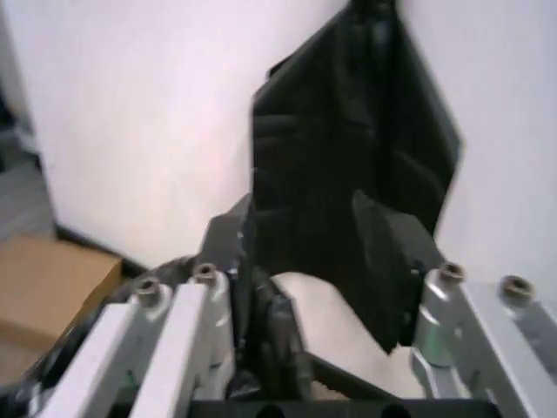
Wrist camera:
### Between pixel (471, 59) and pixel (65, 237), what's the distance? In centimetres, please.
101.9 centimetres

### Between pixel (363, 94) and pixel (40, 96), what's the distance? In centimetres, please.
74.4 centimetres

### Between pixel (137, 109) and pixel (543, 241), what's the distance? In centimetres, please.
70.9 centimetres

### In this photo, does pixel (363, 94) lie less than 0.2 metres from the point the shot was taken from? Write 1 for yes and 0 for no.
0

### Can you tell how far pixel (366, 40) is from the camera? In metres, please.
0.360 metres

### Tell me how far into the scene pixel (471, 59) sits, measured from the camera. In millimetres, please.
350 millimetres

